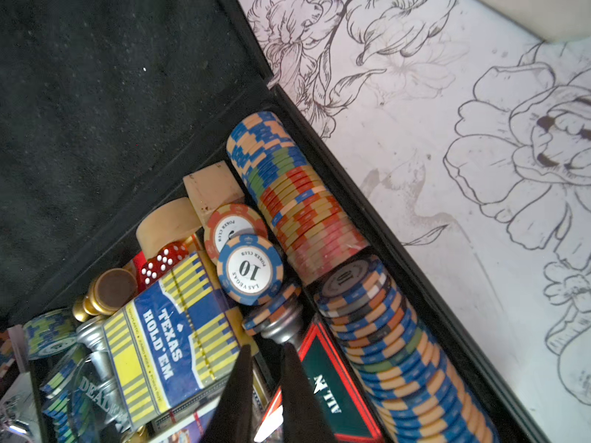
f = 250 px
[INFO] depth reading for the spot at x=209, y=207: 5.8 inches
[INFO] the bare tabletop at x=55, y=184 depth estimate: not in view
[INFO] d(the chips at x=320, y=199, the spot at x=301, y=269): 1.4 inches
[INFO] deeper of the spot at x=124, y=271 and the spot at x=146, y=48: the spot at x=124, y=271
